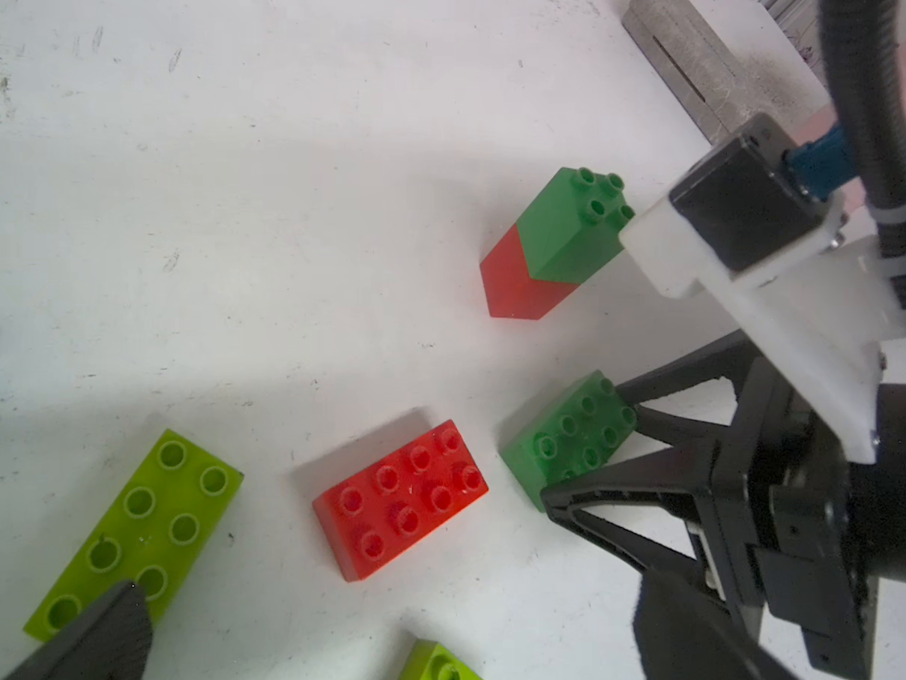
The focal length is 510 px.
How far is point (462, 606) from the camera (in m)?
0.203
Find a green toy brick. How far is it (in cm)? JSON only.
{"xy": [579, 213], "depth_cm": 21.4}
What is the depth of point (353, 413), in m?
0.221
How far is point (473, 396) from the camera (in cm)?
24.6
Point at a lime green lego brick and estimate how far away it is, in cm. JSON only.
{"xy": [154, 528], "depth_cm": 16.0}
